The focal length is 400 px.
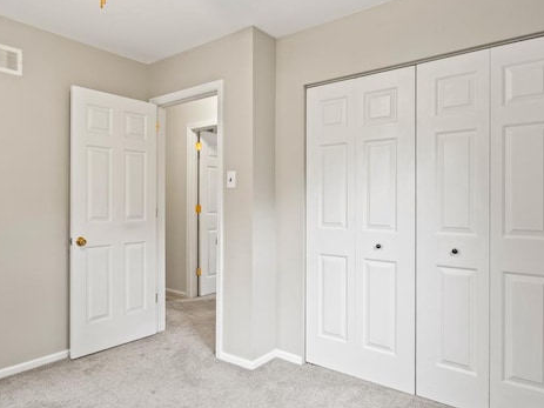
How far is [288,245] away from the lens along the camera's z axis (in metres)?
3.04

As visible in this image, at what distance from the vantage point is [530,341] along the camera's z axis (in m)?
2.22

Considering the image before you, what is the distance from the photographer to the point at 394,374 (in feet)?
8.63

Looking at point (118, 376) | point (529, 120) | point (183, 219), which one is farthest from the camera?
point (183, 219)

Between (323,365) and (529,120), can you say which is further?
(323,365)

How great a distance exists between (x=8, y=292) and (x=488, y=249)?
2.99 metres

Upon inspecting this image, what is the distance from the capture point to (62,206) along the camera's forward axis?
2.90m

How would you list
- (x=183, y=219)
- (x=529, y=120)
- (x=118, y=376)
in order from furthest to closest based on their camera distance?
(x=183, y=219) > (x=118, y=376) > (x=529, y=120)

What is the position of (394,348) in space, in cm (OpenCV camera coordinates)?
(76, 91, 263)

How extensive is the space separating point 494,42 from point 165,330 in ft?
10.5

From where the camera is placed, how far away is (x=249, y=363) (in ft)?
9.33

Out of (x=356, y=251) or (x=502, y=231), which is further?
(x=356, y=251)

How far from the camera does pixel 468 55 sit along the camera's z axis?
239 cm

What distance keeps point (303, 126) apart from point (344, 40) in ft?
2.04

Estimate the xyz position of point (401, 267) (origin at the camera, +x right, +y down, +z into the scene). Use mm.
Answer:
(793, 396, 2607)

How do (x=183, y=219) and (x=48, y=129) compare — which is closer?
(x=48, y=129)

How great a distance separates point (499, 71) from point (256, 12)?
4.82ft

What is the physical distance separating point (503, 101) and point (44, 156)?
2915 mm

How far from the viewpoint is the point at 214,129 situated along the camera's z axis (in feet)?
16.0

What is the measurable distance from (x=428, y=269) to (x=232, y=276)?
131 cm

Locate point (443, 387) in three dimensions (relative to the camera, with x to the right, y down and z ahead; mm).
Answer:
(989, 1069, 2460)

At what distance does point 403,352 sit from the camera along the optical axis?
2.60 m

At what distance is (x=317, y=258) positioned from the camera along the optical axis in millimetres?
2940
